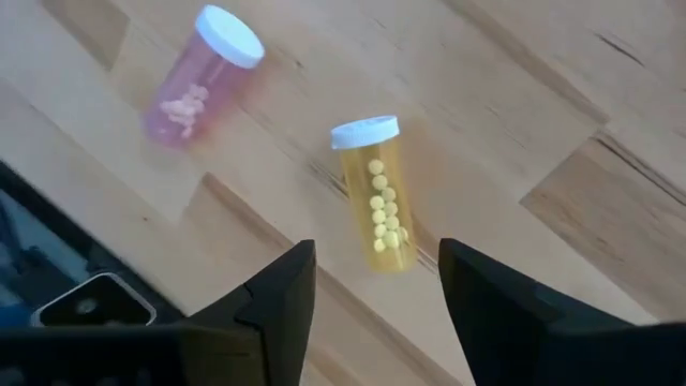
1. From the camera's view, which of the two is not the rightmost: the yellow medicine bottle at <366, 138> or the round white cap at <229, 36>?
the round white cap
2. Sorting the yellow medicine bottle at <366, 138> and the round white cap at <229, 36> by pixel x in ascending order, which comes first, the yellow medicine bottle at <366, 138> or the round white cap at <229, 36>?
the round white cap
